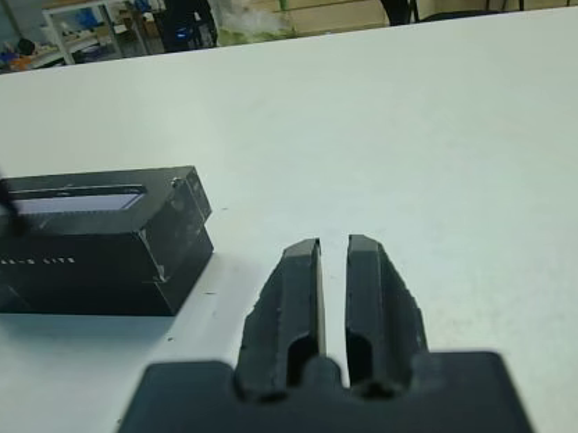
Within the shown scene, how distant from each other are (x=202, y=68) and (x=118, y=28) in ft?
12.720

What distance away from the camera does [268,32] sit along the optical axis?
2.477 m

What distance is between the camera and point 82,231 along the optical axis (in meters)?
0.169

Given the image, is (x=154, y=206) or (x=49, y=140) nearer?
(x=154, y=206)

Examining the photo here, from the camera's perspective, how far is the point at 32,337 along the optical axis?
0.188 m

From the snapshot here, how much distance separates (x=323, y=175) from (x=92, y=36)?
14.081 ft

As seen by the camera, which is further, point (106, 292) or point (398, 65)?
point (398, 65)

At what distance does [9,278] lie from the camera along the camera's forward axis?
0.625ft

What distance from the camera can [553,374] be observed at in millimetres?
119

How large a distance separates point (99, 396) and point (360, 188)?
0.167m

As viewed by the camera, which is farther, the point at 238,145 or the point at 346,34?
the point at 346,34

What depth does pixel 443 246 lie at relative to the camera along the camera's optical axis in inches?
7.23

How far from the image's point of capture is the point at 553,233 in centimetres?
17.6

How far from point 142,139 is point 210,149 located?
3.33 inches

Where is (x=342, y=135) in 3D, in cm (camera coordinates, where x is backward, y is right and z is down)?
(-31.8, 4.1, -6.1)

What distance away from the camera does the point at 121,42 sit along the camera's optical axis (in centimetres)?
394.0

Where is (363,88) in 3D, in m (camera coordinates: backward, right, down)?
(-0.400, 0.071, -0.120)

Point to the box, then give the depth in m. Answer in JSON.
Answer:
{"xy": [70, 272], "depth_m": 0.180}
